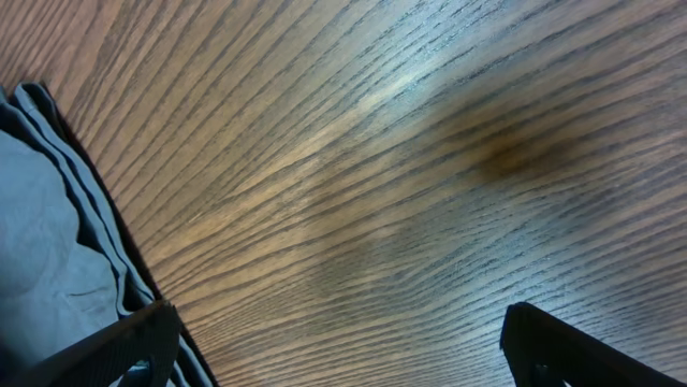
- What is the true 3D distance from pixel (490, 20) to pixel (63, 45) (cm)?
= 21.6
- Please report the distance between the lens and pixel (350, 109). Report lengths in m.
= 0.145
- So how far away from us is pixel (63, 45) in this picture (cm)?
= 18.9
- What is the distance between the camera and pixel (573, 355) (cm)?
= 6.7
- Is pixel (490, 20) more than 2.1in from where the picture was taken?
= Yep
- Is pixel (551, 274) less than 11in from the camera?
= Yep
